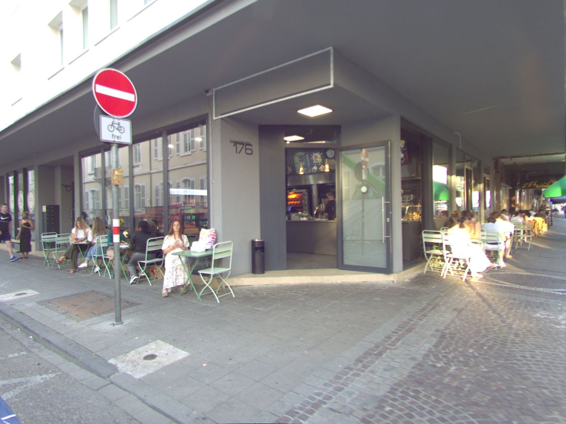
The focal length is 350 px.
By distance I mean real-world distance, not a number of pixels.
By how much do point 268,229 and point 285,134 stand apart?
6.01 feet

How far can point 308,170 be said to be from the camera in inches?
455

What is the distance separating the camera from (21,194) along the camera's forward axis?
1286 centimetres

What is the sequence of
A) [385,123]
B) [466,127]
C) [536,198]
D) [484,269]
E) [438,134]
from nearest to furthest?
[385,123] → [484,269] → [438,134] → [466,127] → [536,198]

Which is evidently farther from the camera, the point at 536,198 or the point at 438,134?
the point at 536,198

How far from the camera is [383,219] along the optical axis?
21.7 feet

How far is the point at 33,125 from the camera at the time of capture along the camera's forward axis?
8111 mm

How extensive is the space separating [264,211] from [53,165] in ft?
30.8

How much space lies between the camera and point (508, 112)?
8529 millimetres

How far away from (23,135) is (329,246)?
8725mm

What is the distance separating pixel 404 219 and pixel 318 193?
5.79 m

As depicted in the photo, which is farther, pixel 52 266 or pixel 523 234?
pixel 523 234

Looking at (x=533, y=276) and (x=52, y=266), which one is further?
(x=52, y=266)

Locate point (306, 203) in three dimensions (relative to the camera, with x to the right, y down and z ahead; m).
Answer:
(0.81, -0.28, 12.13)

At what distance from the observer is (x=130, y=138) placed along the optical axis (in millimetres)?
4472

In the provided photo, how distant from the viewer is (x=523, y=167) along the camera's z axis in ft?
63.5

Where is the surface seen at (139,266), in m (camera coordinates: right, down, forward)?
(-2.96, 1.09, 7.13)

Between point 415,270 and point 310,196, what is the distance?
5.70m

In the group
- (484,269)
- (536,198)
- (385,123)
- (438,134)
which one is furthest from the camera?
(536,198)

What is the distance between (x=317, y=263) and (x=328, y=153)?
4370 millimetres

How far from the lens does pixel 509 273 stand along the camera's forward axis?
24.0 feet

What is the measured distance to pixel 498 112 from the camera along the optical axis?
8539 millimetres

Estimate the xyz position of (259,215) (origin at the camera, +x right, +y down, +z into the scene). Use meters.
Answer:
(-0.45, 0.07, 6.76)
